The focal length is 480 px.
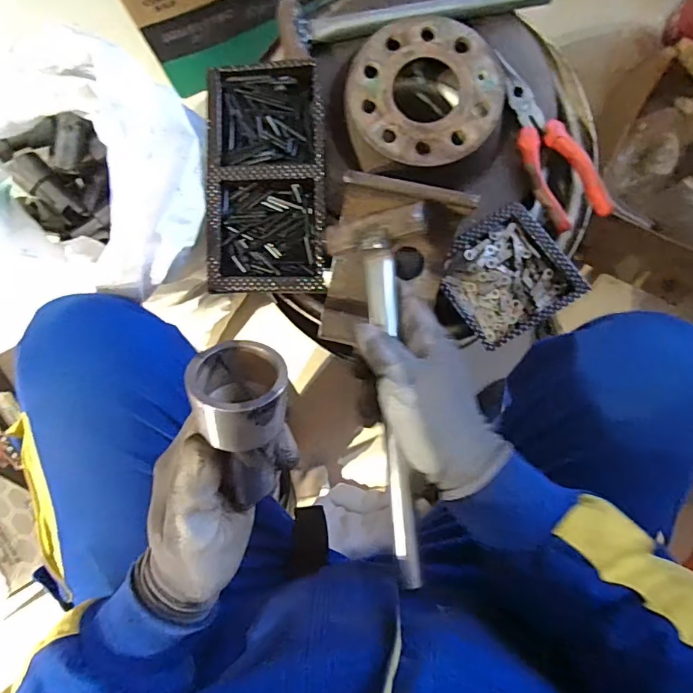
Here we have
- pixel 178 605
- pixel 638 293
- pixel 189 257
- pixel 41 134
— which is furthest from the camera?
pixel 638 293

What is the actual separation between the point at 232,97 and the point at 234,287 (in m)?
0.19

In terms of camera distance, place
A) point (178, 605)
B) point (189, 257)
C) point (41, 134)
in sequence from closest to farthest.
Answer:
point (178, 605), point (189, 257), point (41, 134)

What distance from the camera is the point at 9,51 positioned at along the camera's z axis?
955 mm

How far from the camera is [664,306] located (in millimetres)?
824

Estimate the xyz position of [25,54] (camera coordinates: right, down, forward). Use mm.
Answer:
(-649, -589, 973)

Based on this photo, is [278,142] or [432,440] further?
[278,142]

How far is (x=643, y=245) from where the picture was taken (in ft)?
2.33

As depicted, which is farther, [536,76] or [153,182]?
[536,76]

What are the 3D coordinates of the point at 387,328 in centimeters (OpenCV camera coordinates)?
(3.1, -1.3, 36.4)

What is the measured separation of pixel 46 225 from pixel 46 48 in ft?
2.00

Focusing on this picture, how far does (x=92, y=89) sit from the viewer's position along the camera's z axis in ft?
1.47

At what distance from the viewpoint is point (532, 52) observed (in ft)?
1.64

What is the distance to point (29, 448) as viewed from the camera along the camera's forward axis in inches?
15.19

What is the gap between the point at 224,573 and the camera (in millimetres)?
274

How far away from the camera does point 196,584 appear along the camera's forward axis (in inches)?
10.43

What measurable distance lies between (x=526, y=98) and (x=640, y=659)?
469 millimetres

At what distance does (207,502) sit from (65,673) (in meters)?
0.14

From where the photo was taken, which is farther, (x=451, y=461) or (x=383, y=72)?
(x=383, y=72)

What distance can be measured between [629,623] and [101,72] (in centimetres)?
56.2

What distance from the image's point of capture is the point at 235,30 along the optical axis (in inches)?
28.53

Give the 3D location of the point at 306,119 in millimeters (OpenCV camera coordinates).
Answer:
(-39, -220, 465)

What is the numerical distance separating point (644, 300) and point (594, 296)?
87mm
